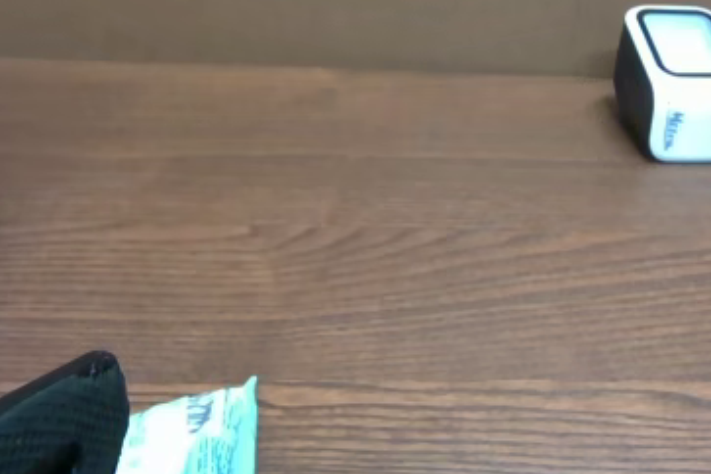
> would 4 centimetres of forward travel leave the gripper short of the green packet at 187,455
yes
> I need to line up with the green packet at 187,455. How far sideways in cm? No need to be exact. Digits only. Positive means right.
-9
> how much up/down does the arm need to go, in the end effector's frame, to face the green packet at 187,455 straight on
In cm, please. No need to be exact. Digits only. Positive means up.
-12
